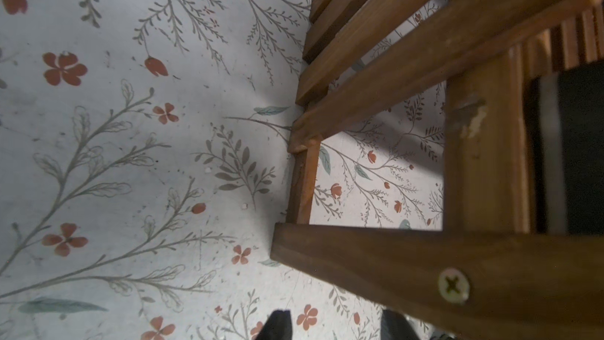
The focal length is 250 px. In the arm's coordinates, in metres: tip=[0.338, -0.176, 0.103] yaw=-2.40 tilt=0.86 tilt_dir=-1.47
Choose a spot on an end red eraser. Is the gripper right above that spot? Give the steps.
End red eraser: pixel (600, 143)
Where the gripper would land: (257, 282)
Error right in the picture ≈ 0.018 m
Error up in the picture ≈ 0.049 m
Picture right, in the arm's axes = (cos(yaw), sin(yaw)) = (cos(-2.40), sin(-2.40)) = (-0.737, -0.675)
Picture up, in the arm's axes = (-sin(yaw), cos(yaw)) = (0.675, -0.737)
Move = error right * picture right + error up * picture up = 0.018 * (-0.737, -0.675) + 0.049 * (0.675, -0.737) = (0.020, -0.048) m
Target = tip + move = (0.338, -0.176) + (0.020, -0.048) = (0.358, -0.224) m
Length of the move = sqrt(0.020^2 + (-0.048)^2) = 0.052 m
Lined up (within 0.02 m)? 0.052 >= 0.02, so no
